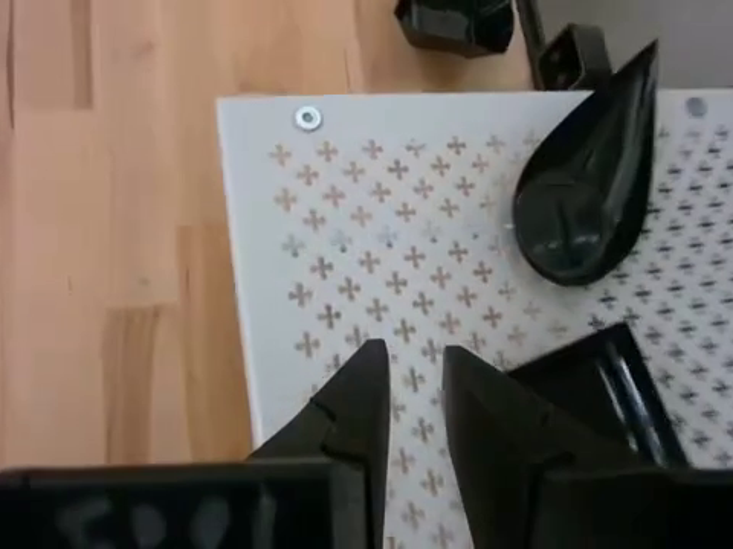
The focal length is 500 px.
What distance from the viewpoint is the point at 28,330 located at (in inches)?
10.74

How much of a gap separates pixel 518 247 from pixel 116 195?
0.794ft

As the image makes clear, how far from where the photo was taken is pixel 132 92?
31.6 centimetres

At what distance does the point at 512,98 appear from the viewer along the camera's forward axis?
191 millimetres

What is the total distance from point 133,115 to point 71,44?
6.0cm

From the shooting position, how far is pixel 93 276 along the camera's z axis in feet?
0.94

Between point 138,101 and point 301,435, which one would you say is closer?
point 301,435

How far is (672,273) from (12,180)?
0.34 m

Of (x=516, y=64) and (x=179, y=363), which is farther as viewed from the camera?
(x=516, y=64)

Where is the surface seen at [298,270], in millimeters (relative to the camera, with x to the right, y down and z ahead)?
(-21, -1, 157)

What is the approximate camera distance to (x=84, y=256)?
288 mm

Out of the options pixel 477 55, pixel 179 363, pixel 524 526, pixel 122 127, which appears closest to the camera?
pixel 524 526

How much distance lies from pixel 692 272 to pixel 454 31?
273 mm

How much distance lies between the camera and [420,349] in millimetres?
160

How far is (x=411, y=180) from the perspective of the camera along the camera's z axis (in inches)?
6.81

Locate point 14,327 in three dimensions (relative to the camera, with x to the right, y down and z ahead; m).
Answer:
(-0.192, 0.029, 0.272)

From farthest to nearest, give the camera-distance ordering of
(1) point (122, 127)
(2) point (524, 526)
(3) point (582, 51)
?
1. (3) point (582, 51)
2. (1) point (122, 127)
3. (2) point (524, 526)

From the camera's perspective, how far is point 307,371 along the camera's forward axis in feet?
0.49

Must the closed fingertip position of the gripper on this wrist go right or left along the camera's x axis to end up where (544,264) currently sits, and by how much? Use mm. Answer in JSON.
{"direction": "right", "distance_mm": 48}

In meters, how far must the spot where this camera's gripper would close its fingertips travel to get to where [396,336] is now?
0.05

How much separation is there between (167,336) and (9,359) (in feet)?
0.26

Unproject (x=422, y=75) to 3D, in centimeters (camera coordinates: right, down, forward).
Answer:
(4.2, -14.9, 36.8)

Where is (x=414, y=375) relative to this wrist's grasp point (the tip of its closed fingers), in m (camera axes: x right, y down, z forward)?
(0.003, 0.012, 0.049)

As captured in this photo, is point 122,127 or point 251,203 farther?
point 122,127

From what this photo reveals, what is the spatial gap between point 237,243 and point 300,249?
0.064 feet

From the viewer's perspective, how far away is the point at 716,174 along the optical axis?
0.20 meters

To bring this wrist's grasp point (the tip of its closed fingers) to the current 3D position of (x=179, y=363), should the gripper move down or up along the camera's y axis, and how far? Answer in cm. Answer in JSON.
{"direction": "down", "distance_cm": 3.1}
